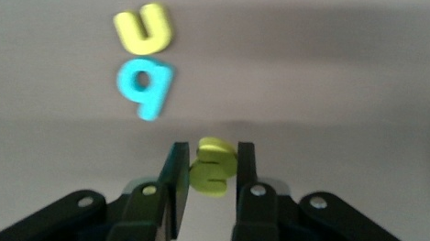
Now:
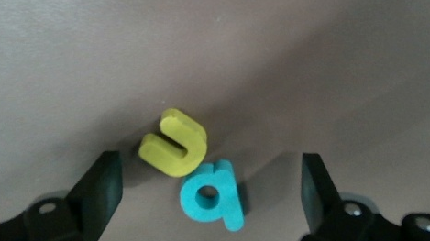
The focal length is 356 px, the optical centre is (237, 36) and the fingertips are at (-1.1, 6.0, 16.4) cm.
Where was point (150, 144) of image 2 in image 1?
[126, 17]
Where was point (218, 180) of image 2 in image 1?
[158, 74]
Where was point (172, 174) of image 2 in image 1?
[128, 48]
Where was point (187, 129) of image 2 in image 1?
[159, 22]
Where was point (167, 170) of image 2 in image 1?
[126, 43]
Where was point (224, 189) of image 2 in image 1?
[157, 83]
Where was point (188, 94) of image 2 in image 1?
[175, 0]
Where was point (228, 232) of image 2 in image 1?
[139, 117]
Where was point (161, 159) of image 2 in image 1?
[127, 33]
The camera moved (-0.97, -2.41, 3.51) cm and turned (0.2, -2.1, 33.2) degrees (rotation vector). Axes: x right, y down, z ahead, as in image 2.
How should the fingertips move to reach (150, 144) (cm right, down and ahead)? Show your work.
Match in image 1: (126, 17)
Lens distortion: small
With the camera's turn undone = (126, 17) rotated by (-0.2, 2.1, -33.2) degrees = (147, 78)
Shift in y = 78 − 144 = -66 px
Pixels from centre = 78 − 36 = 42 px
Depth = (focal length × move down − pixels from centre × move ahead) / shift = (356 × (-2.41) − 42 × 3.51) / (-66) = (-857.96 − 147.42) / (-66) = -1005.38 / (-66) = 15.2 cm
Right of the camera = (x − centre x) × depth / focal length = (150 − 237) × 15.2 / 356 = -3.7 cm
Down from the camera = (y − centre y) × depth / focal length = (144 − 36) × 15.2 / 356 = 4.6 cm
Offset = (right, down, depth) − fingertips = (-3.7, 4.6, 15.2) − (-1.1, 6.0, 16.4) = (-2.6, -1.4, -1.2) cm
Between the fingers? maybe
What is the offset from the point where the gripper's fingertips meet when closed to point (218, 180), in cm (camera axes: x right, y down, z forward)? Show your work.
Match in image 1: (158, 74)
Lens distortion: small
With the camera's turn undone = (158, 74) rotated by (-0.2, 2.1, -33.2) degrees = (205, 108)
Shift in y = 108 − 180 = -72 px
Pixels from centre = 108 − 36 = 72 px
Depth = (focal length × move down − pixels from centre × move ahead) / shift = (356 × (-2.41) − 72 × 3.51) / (-72) = (-857.96 − 252.72) / (-72) = -1110.68 / (-72) = 15.4 cm
Right of the camera = (x − centre x) × depth / focal length = (218 − 237) × 15.4 / 356 = -0.8 cm
Down from the camera = (y − centre y) × depth / focal length = (180 − 36) × 15.4 / 356 = 6.2 cm
Offset = (right, down, depth) − fingertips = (-0.8, 6.2, 15.4) − (-1.1, 6.0, 16.4) = (0.3, 0.2, -1.0) cm
Between the fingers? yes
